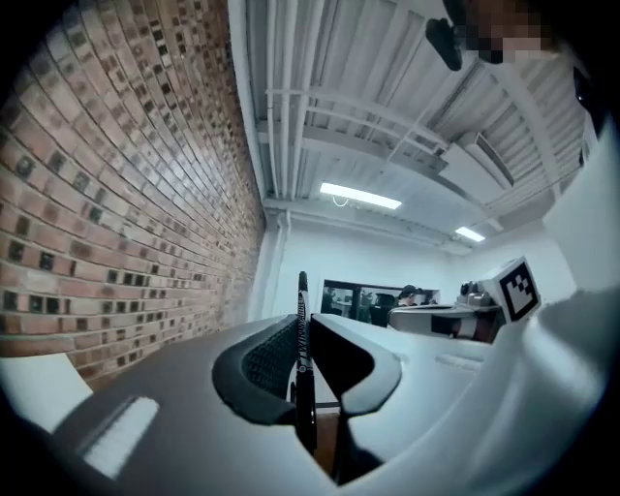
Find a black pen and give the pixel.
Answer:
(301,291)

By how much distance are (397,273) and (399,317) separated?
363.9 cm

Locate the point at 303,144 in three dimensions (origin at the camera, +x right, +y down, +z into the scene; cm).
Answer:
(-1.0, -117.8, 152.4)

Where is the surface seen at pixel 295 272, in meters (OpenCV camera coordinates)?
(-0.172, 0.544, 2.856)

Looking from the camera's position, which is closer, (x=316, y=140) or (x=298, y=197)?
(x=316, y=140)

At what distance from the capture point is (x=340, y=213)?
2657 millimetres

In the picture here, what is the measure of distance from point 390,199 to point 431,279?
9.770 feet

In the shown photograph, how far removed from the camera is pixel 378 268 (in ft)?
10.126

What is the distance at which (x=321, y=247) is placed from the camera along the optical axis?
10.140ft

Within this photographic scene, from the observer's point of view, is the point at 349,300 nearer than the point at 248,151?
No

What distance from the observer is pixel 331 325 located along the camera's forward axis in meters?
0.085

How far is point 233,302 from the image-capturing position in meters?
1.722

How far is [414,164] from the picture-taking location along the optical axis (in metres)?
1.583

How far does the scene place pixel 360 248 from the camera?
318.8 cm

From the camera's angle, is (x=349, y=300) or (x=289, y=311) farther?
(x=349, y=300)

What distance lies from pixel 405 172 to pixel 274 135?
1.705m

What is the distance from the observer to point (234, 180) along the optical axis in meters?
1.229

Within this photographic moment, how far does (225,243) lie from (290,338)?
1.413 m
